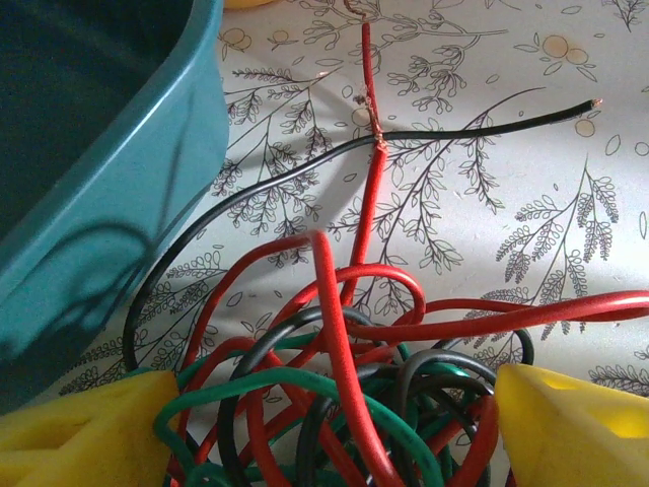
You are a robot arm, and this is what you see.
Along the viewing direction, how far away is the bench at (x=487, y=203)? -> I'd say 5.7 in.
Of the two, the spot at pixel (x=246, y=71) and the spot at pixel (x=8, y=307), which one is farther back? -> The spot at pixel (x=246, y=71) sits farther back.
Of the spot at pixel (x=577, y=411) and the spot at pixel (x=85, y=116), is the latter farther from the camera? Yes or no? -> Yes.
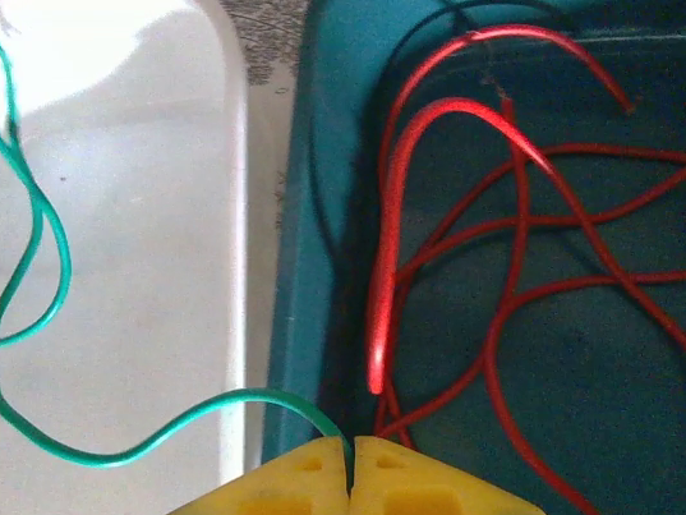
Along the viewing direction, how far away is the spot at pixel (x=603, y=147)? -> I'd say 6.8 in.
Of the spot at pixel (x=49, y=483) and the spot at pixel (x=648, y=9), is the latter farther from the camera? Yes or no? -> No.
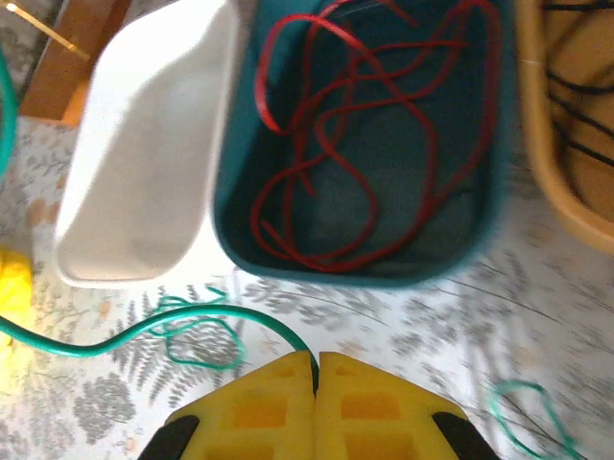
Along the viewing direction, how far away is the white tray at (x=143, y=164)? -> I'd say 14.6 in.
Of the table at (x=432, y=316) and the spot at pixel (x=122, y=36), is the latter farther from the camera? Yes or no? -> Yes.
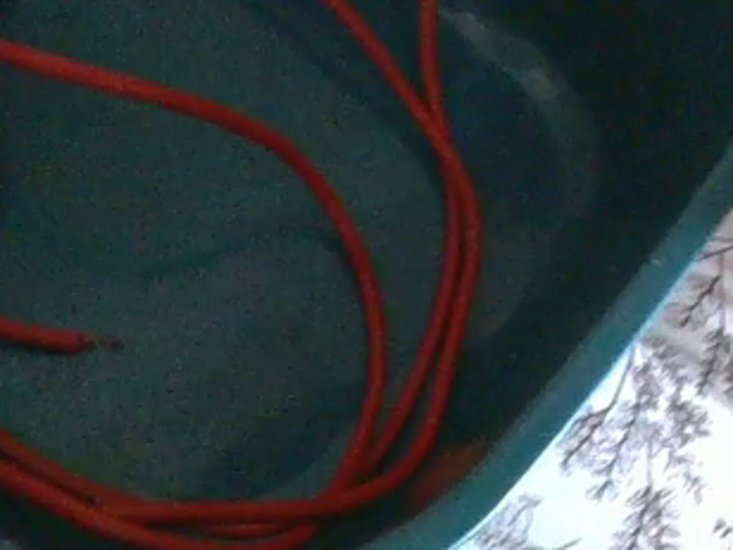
Along the viewing direction, how far away is the spot at pixel (x=477, y=158)? -> I'd say 7.9 in.
Of the spot at pixel (x=403, y=496) and the spot at pixel (x=546, y=82), is the latter farther from the camera? Yes or no? -> Yes.
